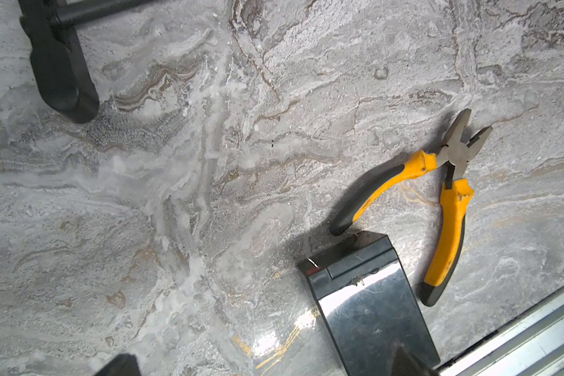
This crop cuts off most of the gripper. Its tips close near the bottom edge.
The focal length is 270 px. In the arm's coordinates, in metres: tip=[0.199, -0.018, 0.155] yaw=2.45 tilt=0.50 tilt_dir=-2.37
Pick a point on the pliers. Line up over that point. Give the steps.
Pliers: pixel (455, 153)
Where the gripper would land: (259, 280)
Error right in the image ≈ 0.169 m
Error up in the image ≈ 0.101 m
Image right, in the arm's axes = (cos(yaw), sin(yaw)) = (cos(2.45), sin(2.45)) = (-0.770, 0.638)
Image up, in the arm's axes = (-sin(yaw), cos(yaw)) = (-0.638, -0.770)
Move = error right × image right + error up × image up = 0.169 × (-0.770, 0.638) + 0.101 × (-0.638, -0.770) = (-0.195, 0.030) m
New position = tip + move = (0.199, -0.018) + (-0.195, 0.030) = (0.004, 0.012) m
Distance to move = √((-0.195)² + 0.030²) = 0.197 m
Lined up to begin with (within 0.02 m)? 0.197 ≥ 0.02, so no
